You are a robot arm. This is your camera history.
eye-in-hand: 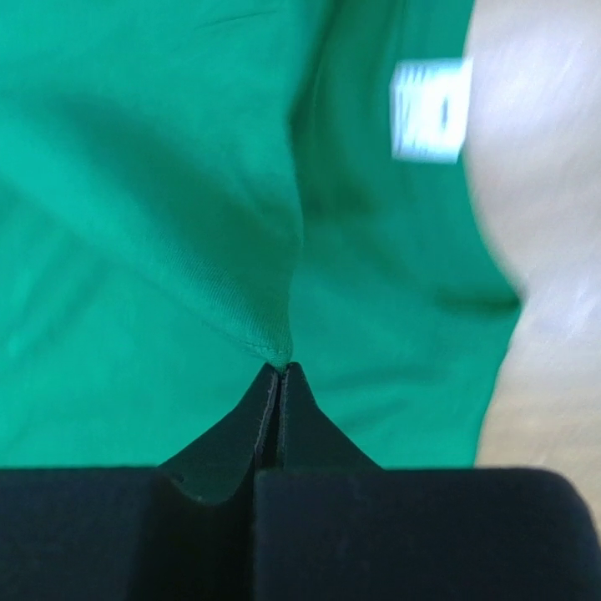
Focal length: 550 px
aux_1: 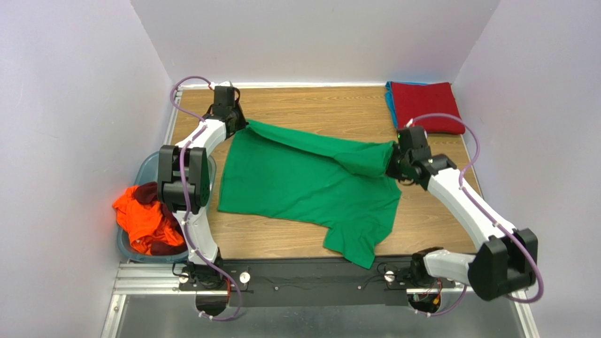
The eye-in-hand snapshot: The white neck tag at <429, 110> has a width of 1.2 inches.
